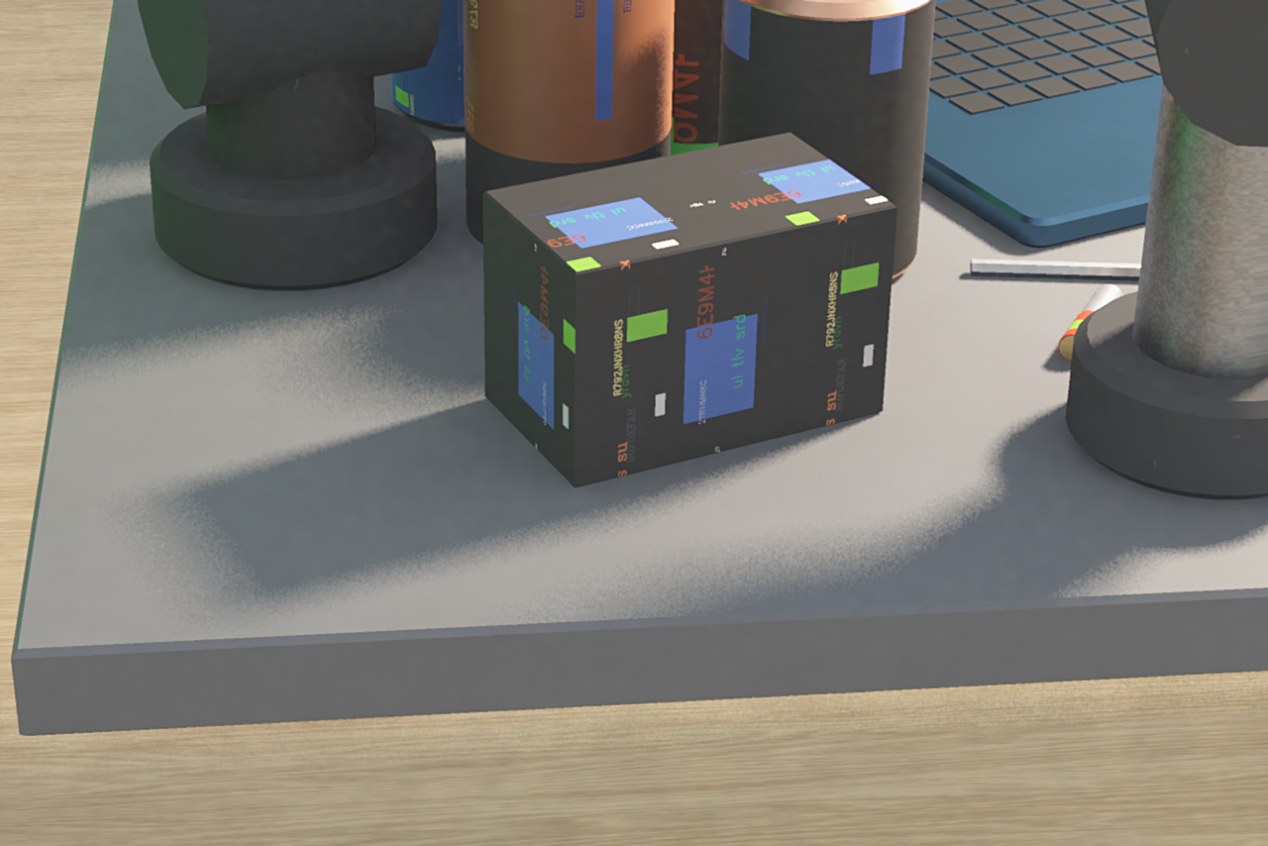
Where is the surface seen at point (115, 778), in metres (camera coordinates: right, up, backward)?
(-0.399, -0.273, -2.065)

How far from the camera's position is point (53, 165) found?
121.22 inches

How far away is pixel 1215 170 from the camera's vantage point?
31.56 inches

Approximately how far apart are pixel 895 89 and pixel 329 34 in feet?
0.641

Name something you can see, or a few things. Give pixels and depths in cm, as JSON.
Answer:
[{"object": "box", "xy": [686, 305], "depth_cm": 82.3}]

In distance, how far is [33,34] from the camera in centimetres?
344.3

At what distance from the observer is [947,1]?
1187mm

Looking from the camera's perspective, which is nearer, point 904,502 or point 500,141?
point 904,502

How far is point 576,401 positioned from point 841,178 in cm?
11.9

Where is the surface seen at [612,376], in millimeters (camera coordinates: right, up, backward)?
(-7, 14, -822)

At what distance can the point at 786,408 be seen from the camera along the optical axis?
2.825 feet

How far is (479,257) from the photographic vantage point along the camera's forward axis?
0.980 meters

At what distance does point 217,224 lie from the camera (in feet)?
3.089

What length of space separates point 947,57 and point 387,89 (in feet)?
0.771

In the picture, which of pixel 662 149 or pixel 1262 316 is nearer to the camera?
pixel 1262 316

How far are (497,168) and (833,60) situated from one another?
134mm

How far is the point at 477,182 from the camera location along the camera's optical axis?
0.980 meters

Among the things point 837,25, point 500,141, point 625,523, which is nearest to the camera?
point 625,523
